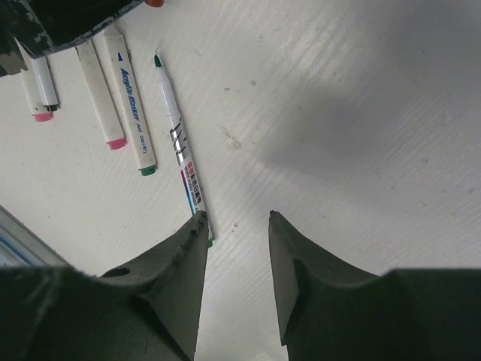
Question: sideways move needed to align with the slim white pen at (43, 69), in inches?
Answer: left 5.6 in

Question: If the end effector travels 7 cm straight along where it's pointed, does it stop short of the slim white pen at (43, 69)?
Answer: yes

